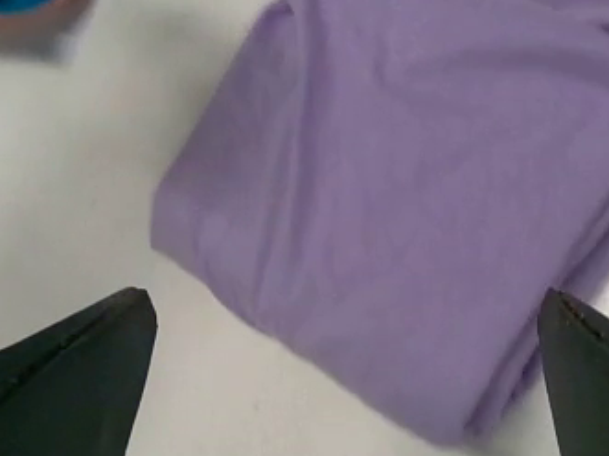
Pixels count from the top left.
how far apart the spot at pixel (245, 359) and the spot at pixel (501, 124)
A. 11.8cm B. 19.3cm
B
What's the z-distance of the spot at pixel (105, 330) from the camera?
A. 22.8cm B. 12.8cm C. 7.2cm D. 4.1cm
B
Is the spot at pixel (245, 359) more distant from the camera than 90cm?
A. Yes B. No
B
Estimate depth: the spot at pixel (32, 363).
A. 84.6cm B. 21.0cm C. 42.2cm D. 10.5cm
D
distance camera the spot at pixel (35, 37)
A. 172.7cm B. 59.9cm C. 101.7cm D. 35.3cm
B
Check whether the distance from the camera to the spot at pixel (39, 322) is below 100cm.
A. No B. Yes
B
